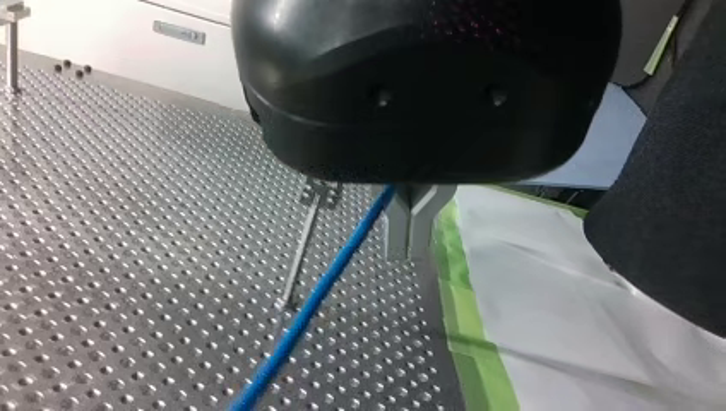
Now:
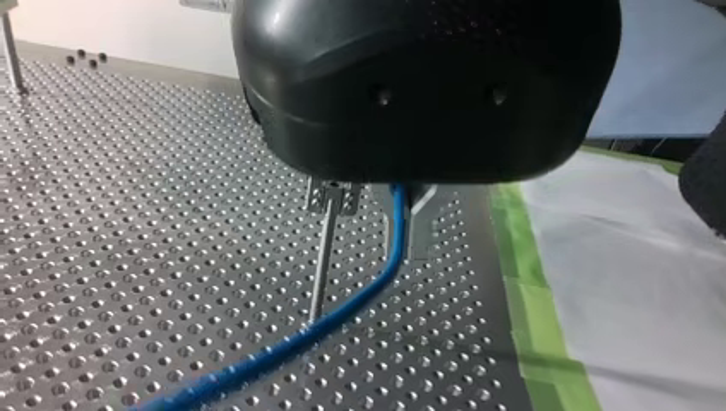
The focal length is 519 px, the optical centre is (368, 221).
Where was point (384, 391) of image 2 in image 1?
[342, 351]
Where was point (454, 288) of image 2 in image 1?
[400, 284]
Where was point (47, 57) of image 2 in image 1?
[35, 64]
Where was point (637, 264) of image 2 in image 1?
[544, 281]
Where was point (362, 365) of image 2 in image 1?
[326, 333]
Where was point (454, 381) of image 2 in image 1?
[397, 349]
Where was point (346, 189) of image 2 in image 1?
[332, 187]
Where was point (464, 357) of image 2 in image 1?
[406, 333]
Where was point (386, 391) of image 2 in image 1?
[344, 351]
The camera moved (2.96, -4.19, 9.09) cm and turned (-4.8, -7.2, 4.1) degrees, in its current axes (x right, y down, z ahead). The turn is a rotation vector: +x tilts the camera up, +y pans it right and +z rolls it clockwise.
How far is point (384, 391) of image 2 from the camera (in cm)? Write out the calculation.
Same point in image 1: (342, 351)
Lens distortion: small
Corrected for the turn = (342, 351) rotated by (4.8, 7.2, -4.1) degrees = (415, 305)
Disparity in y = 305 - 391 = -86 px
Pixels from centre = 305 - 221 = 84 px
Depth = (focal length · move down - pixels from centre · move ahead) / disparity = (519 · (-4.19) - 84 · 9.09) / (-86) = (-2174.61 - 763.56) / (-86) = -2938.17 / (-86) = 34.2 cm
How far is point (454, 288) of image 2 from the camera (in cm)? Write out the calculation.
Same point in image 1: (400, 284)
Lens distortion: small
Corrected for the turn = (400, 284) rotated by (4.8, 7.2, -4.1) degrees = (469, 236)
Disparity in y = 236 - 288 = -52 px
Pixels from centre = 236 - 221 = 15 px
Depth = (focal length · move down - pixels from centre · move ahead) / disparity = (519 · (-4.19) - 15 · 9.09) / (-52) = (-2174.61 - 136.35) / (-52) = -2310.96 / (-52) = 44.4 cm
